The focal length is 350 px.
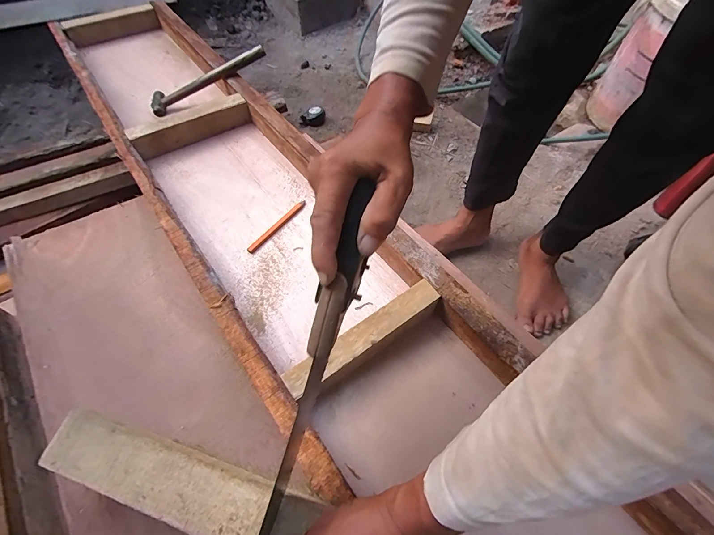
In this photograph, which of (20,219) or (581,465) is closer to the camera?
(581,465)

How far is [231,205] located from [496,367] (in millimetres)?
530

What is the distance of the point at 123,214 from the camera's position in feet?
2.159

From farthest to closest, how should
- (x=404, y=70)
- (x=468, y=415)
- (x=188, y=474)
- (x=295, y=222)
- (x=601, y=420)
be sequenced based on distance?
1. (x=295, y=222)
2. (x=468, y=415)
3. (x=188, y=474)
4. (x=404, y=70)
5. (x=601, y=420)

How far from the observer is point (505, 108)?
1.761 feet

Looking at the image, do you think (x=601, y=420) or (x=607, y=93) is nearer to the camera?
(x=601, y=420)

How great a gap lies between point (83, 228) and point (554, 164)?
116.8 centimetres

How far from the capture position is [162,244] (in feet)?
2.040

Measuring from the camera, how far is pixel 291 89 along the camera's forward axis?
4.076 feet

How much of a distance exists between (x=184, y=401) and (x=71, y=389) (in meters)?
0.148

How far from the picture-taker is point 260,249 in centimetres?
59.8

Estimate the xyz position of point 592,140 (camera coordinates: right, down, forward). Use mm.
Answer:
(711, -383, 1042)

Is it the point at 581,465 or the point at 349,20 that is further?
the point at 349,20

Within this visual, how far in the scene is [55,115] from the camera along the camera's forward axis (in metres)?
1.180

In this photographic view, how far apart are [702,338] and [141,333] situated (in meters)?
0.595

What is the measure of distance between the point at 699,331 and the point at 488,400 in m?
0.358

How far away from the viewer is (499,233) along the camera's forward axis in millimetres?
864

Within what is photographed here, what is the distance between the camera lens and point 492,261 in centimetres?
81.2

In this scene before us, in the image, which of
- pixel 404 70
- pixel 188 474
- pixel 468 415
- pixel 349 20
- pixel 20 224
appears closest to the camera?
pixel 404 70

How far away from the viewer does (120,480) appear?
0.333 meters

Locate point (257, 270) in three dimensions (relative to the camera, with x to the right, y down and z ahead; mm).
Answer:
(-166, 6, 576)

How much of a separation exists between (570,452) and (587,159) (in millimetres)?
1079

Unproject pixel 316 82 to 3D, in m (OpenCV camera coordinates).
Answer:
(-0.150, -0.681, 1.271)
